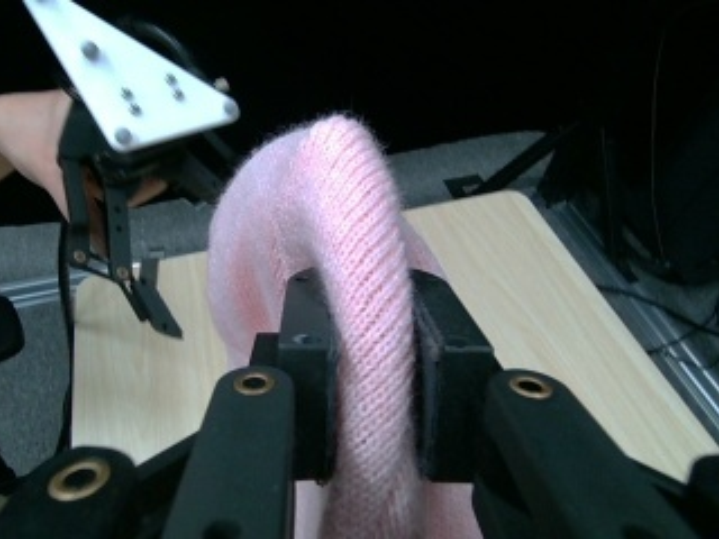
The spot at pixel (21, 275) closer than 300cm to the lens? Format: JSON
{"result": true}
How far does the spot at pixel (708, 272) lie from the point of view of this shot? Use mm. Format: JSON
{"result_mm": 1473}
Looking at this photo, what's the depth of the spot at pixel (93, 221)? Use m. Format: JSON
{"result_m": 0.252}
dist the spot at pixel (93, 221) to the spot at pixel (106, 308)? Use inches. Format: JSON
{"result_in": 12.7}
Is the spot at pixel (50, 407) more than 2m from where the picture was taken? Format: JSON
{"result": false}
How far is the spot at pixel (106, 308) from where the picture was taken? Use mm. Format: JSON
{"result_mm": 530}
